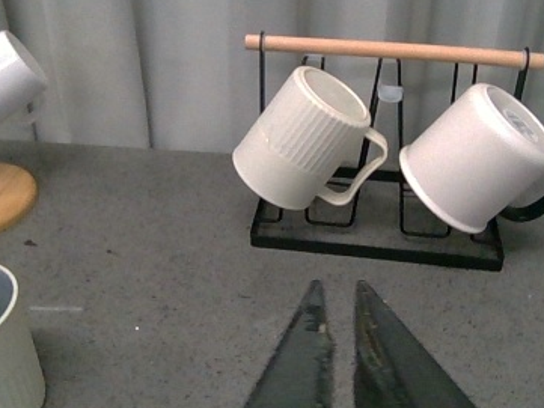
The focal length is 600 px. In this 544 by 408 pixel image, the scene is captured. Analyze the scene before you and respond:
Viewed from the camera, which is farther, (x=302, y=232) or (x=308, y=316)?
(x=302, y=232)

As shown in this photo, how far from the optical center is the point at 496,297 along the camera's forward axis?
0.501 meters

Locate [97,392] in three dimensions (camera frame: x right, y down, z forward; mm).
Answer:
(-122, 131, 427)

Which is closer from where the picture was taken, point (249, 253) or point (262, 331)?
point (262, 331)

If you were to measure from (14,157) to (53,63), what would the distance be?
121 mm

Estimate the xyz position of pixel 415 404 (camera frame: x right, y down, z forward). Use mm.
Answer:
(17, 23, 72)

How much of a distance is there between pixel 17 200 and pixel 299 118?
0.314 metres

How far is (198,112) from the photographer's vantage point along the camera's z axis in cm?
67.4

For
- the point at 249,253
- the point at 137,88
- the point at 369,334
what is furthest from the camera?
the point at 137,88

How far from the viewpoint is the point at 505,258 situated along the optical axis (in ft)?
1.773

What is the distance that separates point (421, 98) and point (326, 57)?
0.353 ft

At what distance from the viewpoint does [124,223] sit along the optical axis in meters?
0.584

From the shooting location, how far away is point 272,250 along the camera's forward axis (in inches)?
21.72

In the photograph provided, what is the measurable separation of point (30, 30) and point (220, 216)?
298mm

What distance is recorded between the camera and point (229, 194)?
624 mm

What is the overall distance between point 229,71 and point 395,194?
21.6cm

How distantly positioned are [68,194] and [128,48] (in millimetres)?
166

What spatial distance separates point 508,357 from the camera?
450 mm

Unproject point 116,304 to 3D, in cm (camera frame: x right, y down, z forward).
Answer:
(-12.6, 8.2, 49.5)

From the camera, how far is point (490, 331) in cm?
46.9

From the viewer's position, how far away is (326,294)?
0.506 metres

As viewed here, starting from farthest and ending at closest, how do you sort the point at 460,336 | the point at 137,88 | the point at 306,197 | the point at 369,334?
the point at 137,88, the point at 306,197, the point at 460,336, the point at 369,334

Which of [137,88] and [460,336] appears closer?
[460,336]
